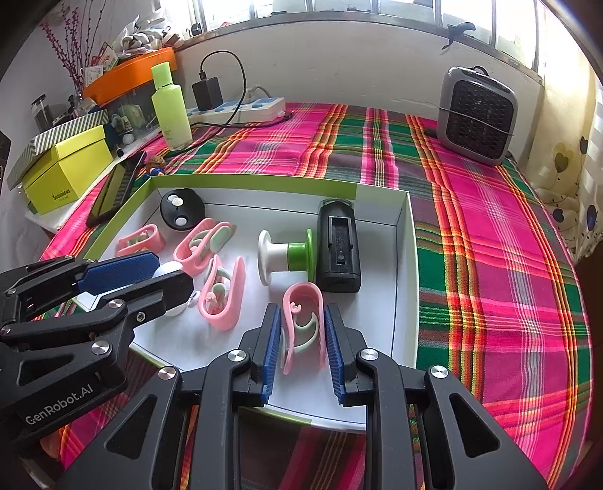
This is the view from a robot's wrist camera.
From the black charger at (337,252) to the pink clip at (302,320) it is 4.4 centimetres.
The Euclidean distance from pixel (398,107) to pixel (221,429) measures 58.1 centimetres.
Comparing how far pixel (242,60) and pixel (244,273) are from the camera, the nearer is pixel (244,273).
Looking at pixel (221,429) and the black charger at (337,252), what sits nearer the lens is pixel (221,429).
Between pixel (317,404) and pixel (210,302), the one lying at greater depth is pixel (210,302).
